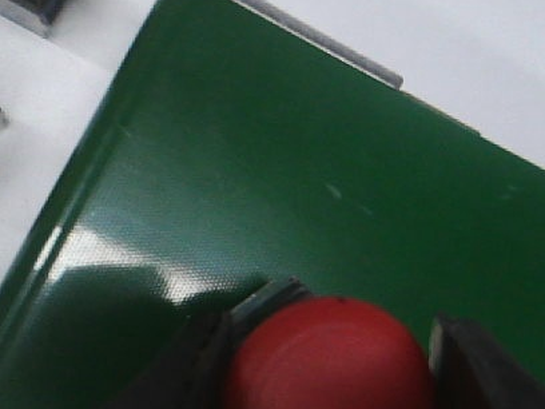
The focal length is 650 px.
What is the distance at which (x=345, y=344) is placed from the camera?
0.112 m

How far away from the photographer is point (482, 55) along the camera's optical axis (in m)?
0.298

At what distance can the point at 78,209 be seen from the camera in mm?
186

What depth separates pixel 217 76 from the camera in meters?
0.198

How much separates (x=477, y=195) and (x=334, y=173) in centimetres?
5.0

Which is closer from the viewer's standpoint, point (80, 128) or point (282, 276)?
point (282, 276)

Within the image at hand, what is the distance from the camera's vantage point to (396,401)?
0.362ft

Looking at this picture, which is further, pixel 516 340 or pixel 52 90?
pixel 52 90

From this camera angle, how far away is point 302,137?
0.662ft

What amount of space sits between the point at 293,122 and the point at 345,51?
1.16 inches

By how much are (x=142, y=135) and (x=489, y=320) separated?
12.3cm

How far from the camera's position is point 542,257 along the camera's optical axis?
215 millimetres

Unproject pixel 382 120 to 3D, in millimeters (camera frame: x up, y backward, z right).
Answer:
(27, -208, 35)

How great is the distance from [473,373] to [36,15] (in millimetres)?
200

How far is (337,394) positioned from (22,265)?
4.27 inches

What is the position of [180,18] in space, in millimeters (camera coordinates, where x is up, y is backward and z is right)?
(55, -199, -27)

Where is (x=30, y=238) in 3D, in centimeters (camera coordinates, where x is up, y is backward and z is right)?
(-0.9, -18.7, -6.6)

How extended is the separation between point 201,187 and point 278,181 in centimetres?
2.3

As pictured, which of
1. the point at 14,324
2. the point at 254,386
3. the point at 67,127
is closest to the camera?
the point at 254,386

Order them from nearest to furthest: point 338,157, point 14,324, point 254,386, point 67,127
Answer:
point 254,386 < point 14,324 < point 338,157 < point 67,127

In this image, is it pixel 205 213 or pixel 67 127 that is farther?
pixel 67 127

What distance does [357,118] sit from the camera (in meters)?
0.207

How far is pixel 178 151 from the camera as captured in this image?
19.3cm
